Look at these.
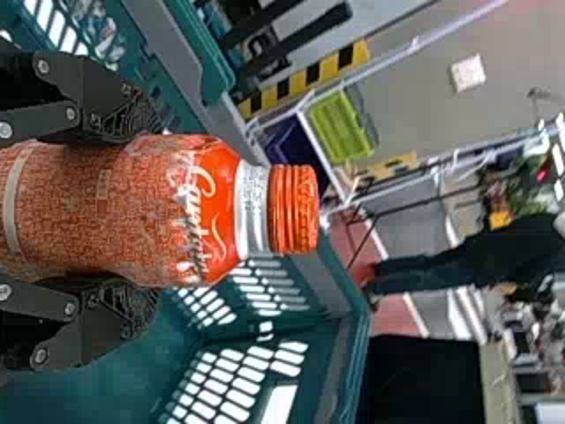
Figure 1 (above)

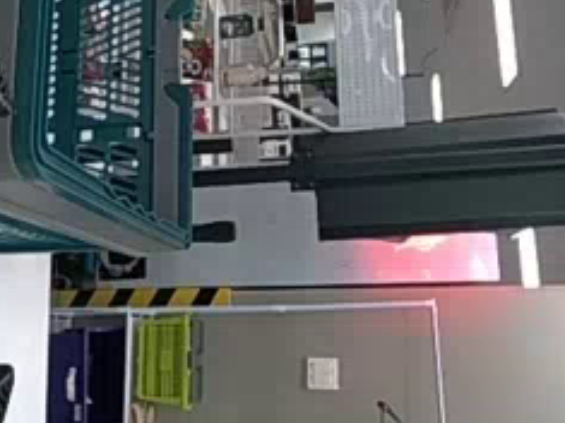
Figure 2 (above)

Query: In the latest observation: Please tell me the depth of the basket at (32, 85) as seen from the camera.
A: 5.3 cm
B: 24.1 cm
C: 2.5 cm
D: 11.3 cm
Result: B
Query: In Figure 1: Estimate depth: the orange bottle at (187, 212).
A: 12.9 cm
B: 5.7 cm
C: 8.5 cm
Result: A
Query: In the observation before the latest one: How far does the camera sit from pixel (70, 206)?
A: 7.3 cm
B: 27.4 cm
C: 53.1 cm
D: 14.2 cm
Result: D
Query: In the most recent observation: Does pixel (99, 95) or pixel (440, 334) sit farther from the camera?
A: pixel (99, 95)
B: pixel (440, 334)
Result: B
